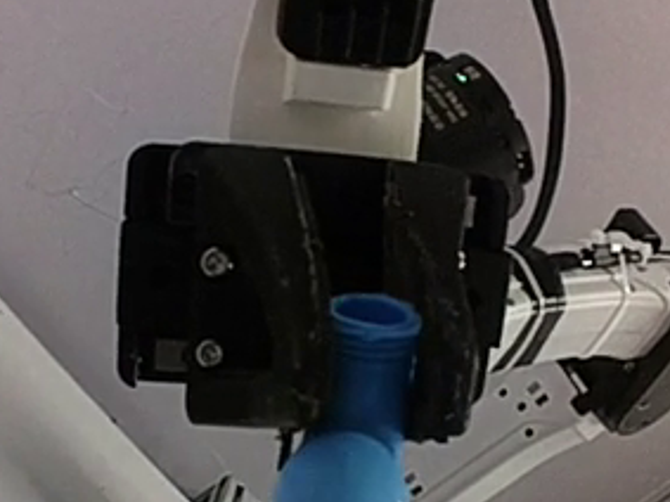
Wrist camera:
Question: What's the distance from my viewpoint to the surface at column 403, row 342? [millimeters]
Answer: Depth: 129 mm.

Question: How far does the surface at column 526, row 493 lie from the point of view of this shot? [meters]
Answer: About 0.742 m from the camera.

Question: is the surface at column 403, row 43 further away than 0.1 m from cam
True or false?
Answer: True

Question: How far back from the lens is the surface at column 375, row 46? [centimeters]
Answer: I'd say 19.9 cm.

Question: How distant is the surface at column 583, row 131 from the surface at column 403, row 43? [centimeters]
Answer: About 51.5 cm apart.

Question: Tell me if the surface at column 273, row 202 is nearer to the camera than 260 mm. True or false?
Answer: True

